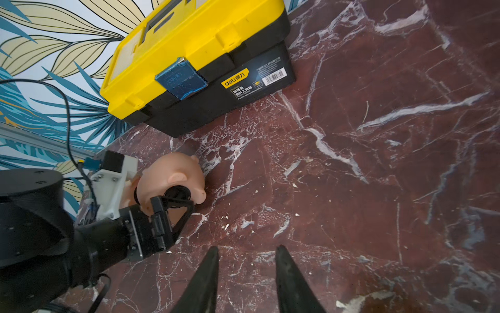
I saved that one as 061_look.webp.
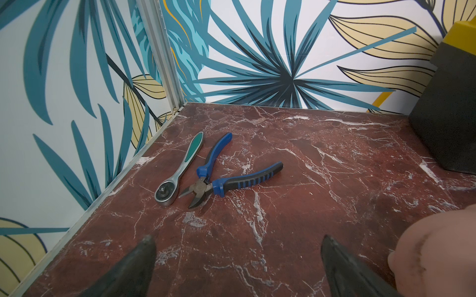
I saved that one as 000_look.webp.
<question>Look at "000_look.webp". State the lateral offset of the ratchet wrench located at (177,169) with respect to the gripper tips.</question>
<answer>The sideways correction needed to align the end effector with the ratchet wrench located at (177,169) is 0.099m to the left.</answer>
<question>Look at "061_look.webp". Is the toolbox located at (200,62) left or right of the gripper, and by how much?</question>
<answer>Laterally, the toolbox located at (200,62) lies away from the gripper tips by 0.071m to the left.</answer>
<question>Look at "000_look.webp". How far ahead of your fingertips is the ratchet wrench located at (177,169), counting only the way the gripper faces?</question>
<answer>Along the gripper's pointing direction, the ratchet wrench located at (177,169) lies ahead of the fingertips by 0.170m.</answer>
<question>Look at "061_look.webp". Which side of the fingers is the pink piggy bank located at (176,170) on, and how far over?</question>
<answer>Measured left/right from the fingertips, the pink piggy bank located at (176,170) sits 0.120m to the left.</answer>
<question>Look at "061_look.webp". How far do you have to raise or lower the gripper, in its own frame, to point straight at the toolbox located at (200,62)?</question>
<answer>For the arm to point straight at the toolbox located at (200,62), its up/down shift in the gripper's own frame is 0.085m up.</answer>
